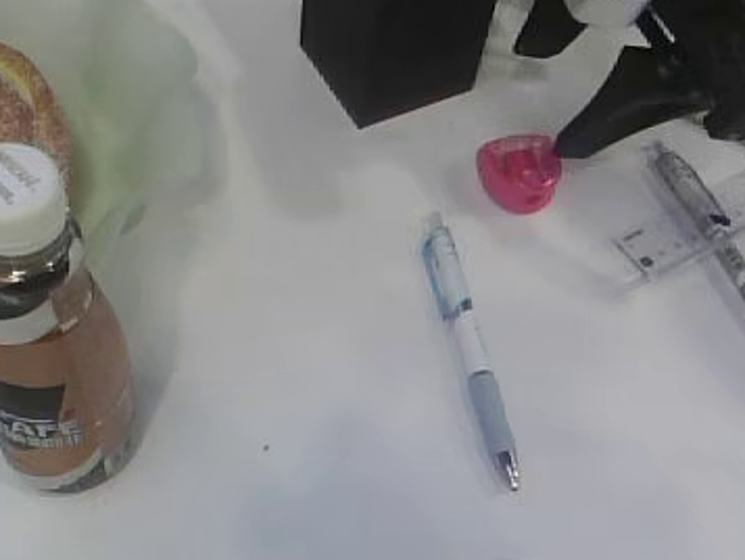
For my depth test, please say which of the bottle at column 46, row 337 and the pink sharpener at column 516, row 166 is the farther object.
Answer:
The pink sharpener is the farther one.
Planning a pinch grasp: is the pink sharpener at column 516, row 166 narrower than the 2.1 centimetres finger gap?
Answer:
no
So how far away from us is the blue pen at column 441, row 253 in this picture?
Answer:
Close to 0.487 metres.
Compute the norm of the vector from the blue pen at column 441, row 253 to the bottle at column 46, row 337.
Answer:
0.220 metres or so.
